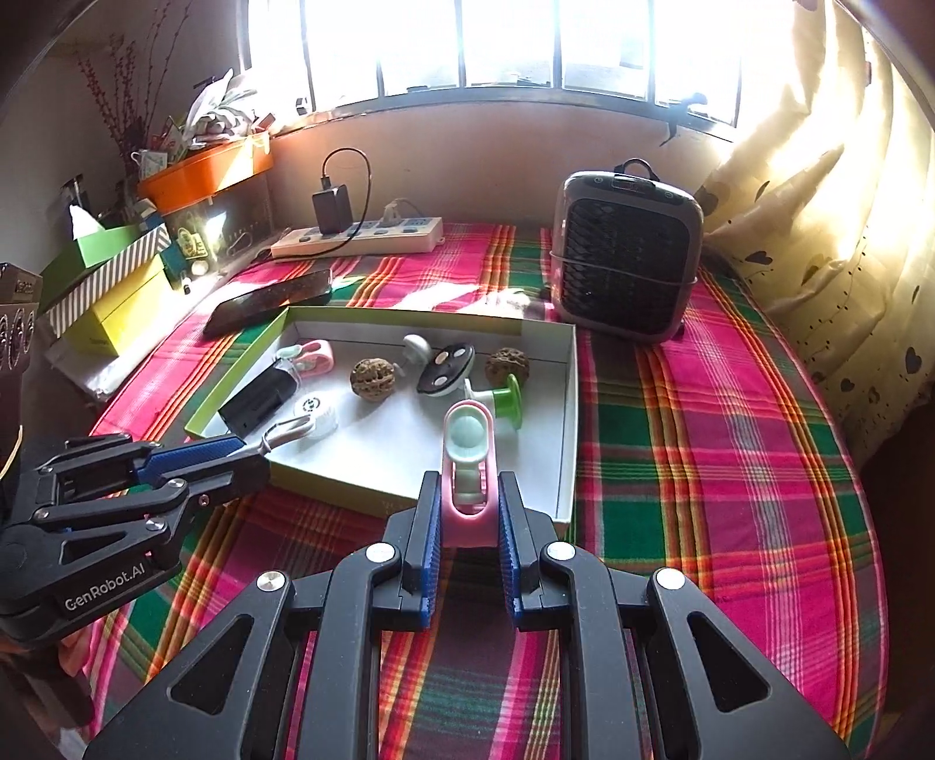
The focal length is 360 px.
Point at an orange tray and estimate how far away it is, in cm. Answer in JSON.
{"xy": [212, 170], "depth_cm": 37.4}
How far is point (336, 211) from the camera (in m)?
0.428
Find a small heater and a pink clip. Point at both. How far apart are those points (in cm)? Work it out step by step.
Small heater: pixel (628, 235), depth ≈ 22.2 cm
Pink clip: pixel (468, 458), depth ≈ 11.2 cm
Gap in the image plane ≈ 17.7 cm
Depth gap = 22.2 − 11.2 = 11.0 cm
Total distance = √(gap in the image plane² + depth gap²) = √(17.7² + 11.0²) = 20.8 cm
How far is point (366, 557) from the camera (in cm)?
7.7
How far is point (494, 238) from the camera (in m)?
0.458
